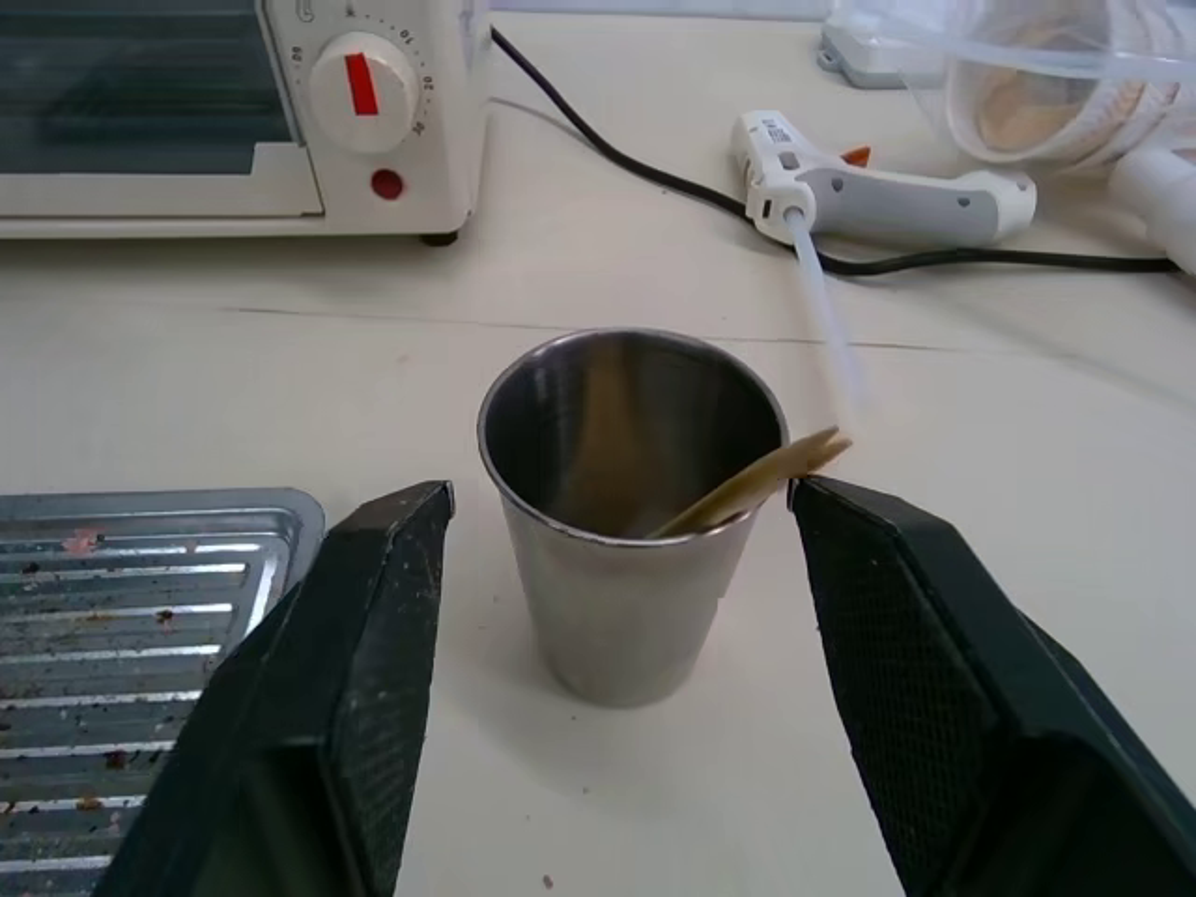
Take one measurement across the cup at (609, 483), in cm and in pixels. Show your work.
Physical size ≈ 9.0 cm
Edges: (542, 654), (670, 332)
Apparent size = √((670 - 542)² + (654 - 332)²) = 347 px
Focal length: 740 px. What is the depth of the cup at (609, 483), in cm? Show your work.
Depth = focal length × physical size / apparent size = 740 × 9.0 / 347 = 19.2 cm
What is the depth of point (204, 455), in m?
0.26
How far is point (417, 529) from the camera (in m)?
0.09
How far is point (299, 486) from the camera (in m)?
0.25
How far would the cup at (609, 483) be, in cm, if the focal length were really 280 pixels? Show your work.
Depth = focal length × physical size / apparent size = 280 × 9.0 / 347 = 7.3 cm
